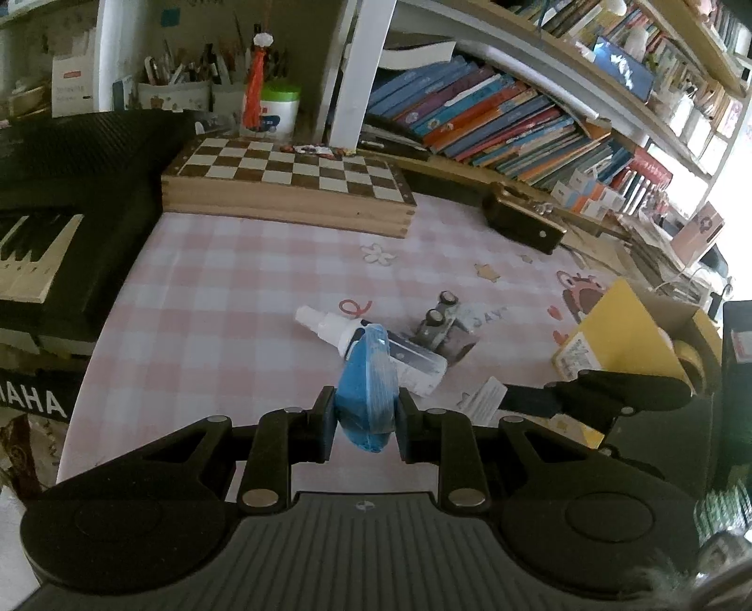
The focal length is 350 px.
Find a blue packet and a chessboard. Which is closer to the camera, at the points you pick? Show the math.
Blue packet: at (366, 389), depth ≈ 13.7 cm
Chessboard: at (233, 176), depth ≈ 33.5 cm
Depths: 13.7 < 33.5
Closer to the camera: blue packet
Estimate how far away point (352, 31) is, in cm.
37.0
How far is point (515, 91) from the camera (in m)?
0.488
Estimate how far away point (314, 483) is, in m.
0.195
